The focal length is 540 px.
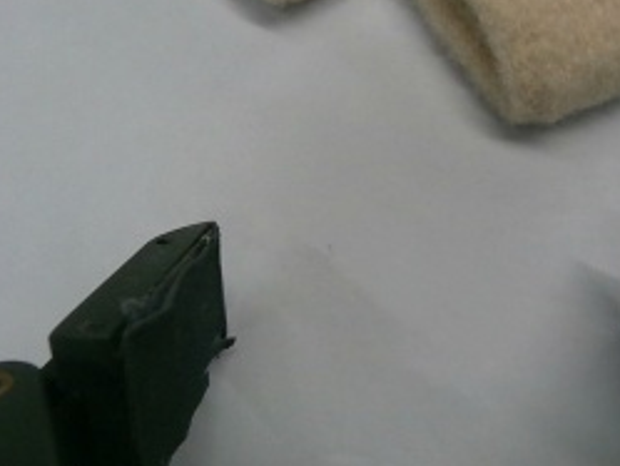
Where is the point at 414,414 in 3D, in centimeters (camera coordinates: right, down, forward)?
(1.9, 3.3, 9.7)

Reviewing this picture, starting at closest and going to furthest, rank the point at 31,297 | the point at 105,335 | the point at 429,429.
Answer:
1. the point at 105,335
2. the point at 429,429
3. the point at 31,297

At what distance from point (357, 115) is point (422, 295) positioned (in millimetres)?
46

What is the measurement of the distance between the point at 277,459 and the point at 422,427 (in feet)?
0.086

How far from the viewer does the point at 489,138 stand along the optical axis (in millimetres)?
119

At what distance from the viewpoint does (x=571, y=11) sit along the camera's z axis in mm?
106

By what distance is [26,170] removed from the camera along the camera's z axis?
0.133m

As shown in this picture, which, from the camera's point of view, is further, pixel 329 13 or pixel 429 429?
pixel 329 13

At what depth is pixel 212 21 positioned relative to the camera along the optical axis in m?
0.146

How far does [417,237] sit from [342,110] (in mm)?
37

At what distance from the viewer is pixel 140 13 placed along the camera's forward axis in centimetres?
15.1

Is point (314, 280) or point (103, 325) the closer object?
point (103, 325)

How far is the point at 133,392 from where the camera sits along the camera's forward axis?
0.215 feet

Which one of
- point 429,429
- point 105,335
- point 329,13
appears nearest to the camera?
point 105,335

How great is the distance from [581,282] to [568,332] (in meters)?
0.011

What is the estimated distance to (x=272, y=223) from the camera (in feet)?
0.386

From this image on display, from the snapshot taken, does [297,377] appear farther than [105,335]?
Yes

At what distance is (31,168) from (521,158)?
0.112 metres

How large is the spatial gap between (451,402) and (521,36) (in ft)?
0.246

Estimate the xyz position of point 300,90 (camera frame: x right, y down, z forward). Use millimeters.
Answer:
(-2, -34, 132)

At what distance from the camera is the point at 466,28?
0.397 feet

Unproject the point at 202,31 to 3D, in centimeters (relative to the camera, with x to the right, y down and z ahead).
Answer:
(-2.7, -5.3, 14.5)

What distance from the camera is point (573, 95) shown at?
0.107 m
